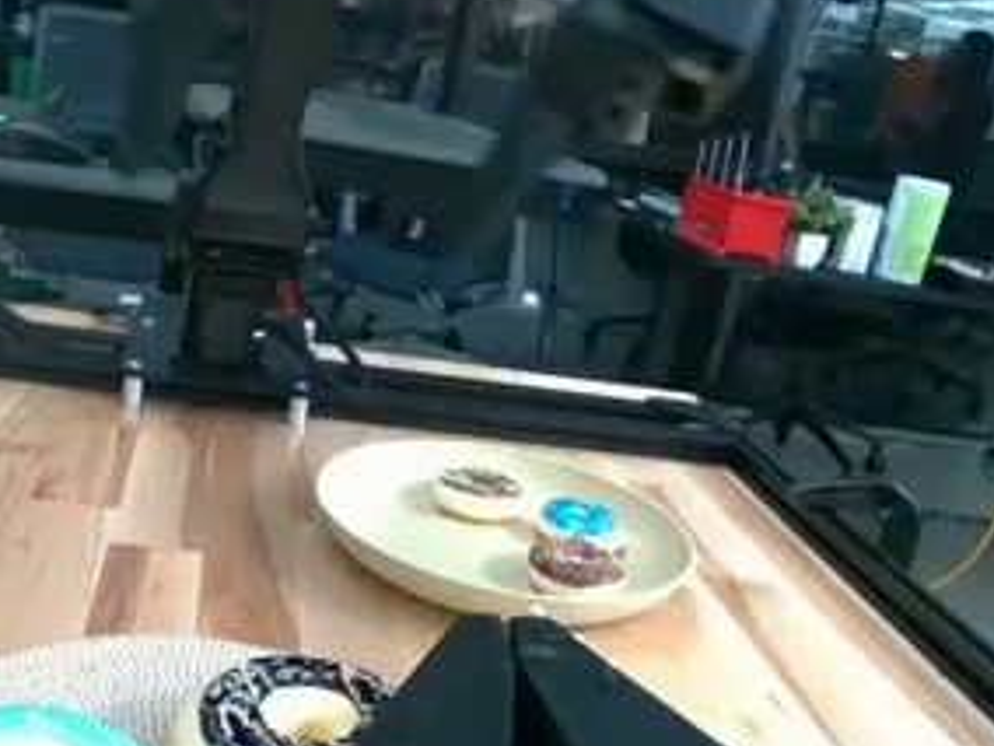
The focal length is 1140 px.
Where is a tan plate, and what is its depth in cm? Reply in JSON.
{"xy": [453, 569], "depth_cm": 56.8}
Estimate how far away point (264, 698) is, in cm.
37.5
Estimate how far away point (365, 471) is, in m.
0.643
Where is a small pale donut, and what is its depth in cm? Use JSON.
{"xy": [477, 495], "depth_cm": 63.2}
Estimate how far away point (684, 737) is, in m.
0.077
